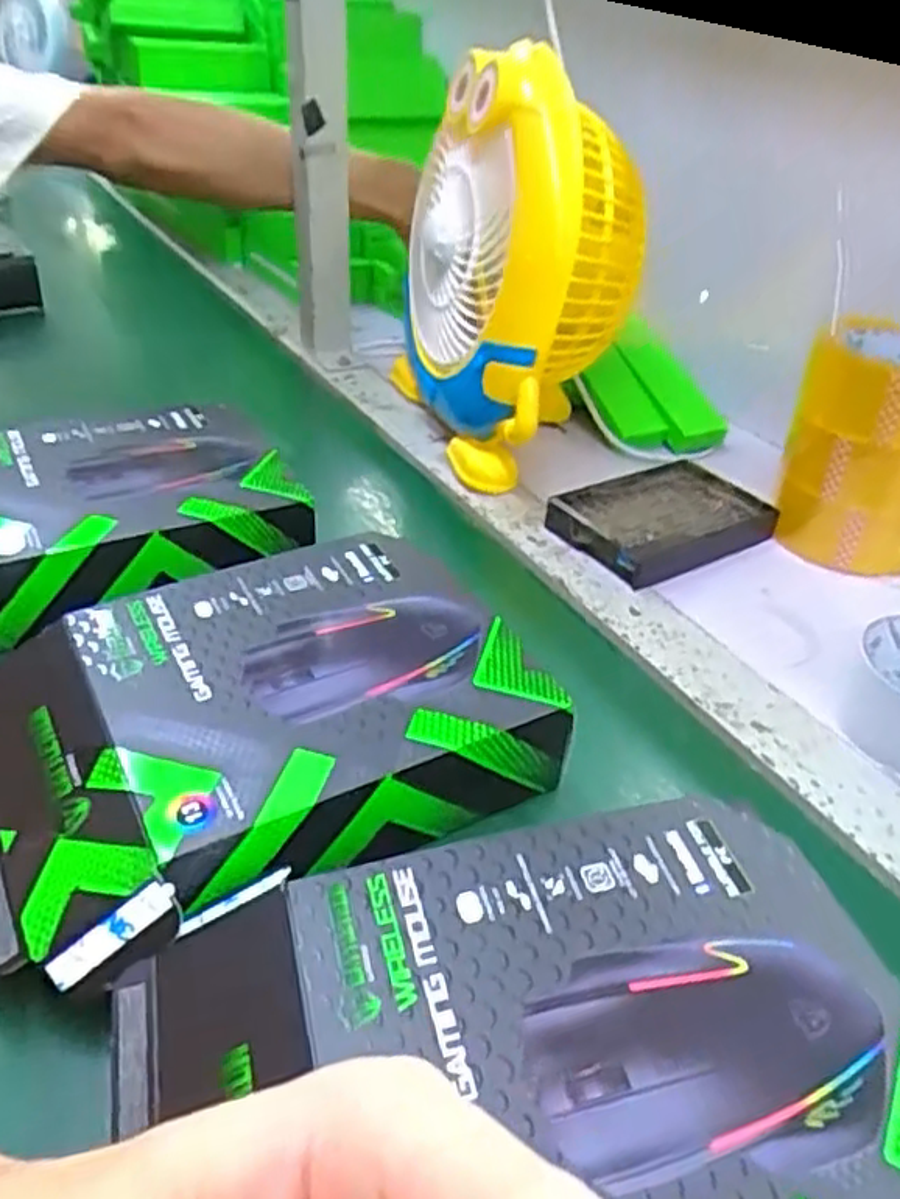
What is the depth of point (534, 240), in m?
0.604
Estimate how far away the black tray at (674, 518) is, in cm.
61.5
